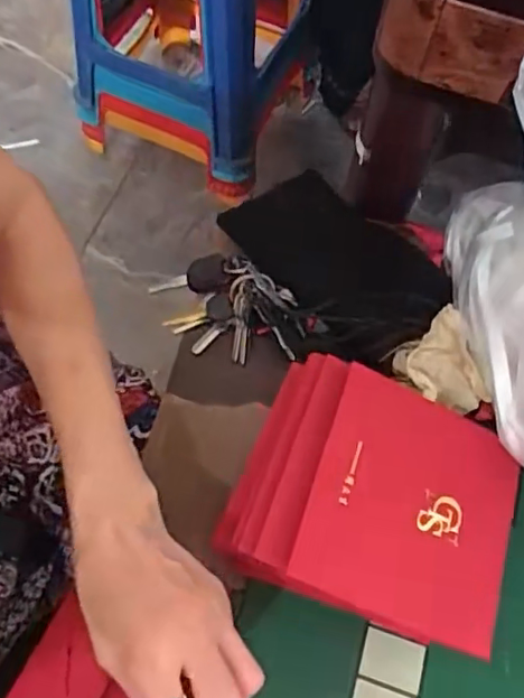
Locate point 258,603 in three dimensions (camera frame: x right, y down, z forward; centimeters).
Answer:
(-0.2, 16.7, 43.1)

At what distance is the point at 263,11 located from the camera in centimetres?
109.8

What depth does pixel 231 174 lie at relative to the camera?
3.681 ft

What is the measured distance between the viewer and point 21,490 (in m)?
0.508

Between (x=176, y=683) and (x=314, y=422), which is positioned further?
(x=314, y=422)

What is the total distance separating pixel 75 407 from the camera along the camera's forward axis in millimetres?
378

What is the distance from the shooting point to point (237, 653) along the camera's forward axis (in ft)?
1.090

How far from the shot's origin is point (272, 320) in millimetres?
503

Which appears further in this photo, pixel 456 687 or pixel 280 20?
pixel 280 20

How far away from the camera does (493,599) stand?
1.324 ft

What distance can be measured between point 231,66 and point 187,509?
0.778 meters

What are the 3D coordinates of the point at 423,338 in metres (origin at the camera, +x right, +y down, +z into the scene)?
(0.122, -0.009, 0.475)

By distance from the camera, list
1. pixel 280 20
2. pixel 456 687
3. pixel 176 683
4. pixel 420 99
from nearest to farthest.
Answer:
pixel 176 683
pixel 456 687
pixel 420 99
pixel 280 20

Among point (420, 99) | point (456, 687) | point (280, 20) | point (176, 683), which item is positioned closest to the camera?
point (176, 683)

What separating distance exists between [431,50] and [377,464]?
27.9 centimetres

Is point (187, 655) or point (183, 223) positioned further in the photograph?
point (183, 223)

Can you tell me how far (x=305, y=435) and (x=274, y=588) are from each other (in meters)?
0.105

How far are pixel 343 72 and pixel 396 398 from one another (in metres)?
1.029

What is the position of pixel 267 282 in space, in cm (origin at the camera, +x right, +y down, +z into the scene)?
(0.4, -5.5, 51.2)

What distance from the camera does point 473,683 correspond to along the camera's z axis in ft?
1.374

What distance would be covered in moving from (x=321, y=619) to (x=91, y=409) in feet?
0.678

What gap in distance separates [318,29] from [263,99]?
0.878 ft

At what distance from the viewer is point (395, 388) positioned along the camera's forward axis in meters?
0.425
